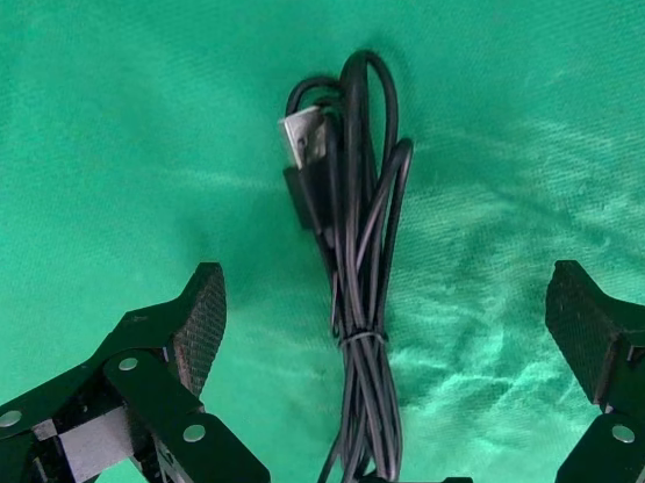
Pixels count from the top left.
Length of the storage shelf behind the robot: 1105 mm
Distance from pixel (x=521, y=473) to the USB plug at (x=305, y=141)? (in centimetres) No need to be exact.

Approximately 14 cm.

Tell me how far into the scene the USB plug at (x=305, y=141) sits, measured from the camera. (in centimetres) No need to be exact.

14 cm from the camera.

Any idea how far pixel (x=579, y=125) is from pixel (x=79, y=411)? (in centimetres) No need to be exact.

Close to 14 cm.

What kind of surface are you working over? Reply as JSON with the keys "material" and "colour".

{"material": "fabric", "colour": "green"}

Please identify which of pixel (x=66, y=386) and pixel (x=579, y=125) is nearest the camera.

I'd say pixel (x=66, y=386).

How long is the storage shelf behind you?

1105 mm

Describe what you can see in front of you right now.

A bundled black cable with a metal-tipped USB plug lies between my two open gripper fingers. It is tied around the middle and rests on green fabric. I can't see any other objects nearby.

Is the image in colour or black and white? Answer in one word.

Colour

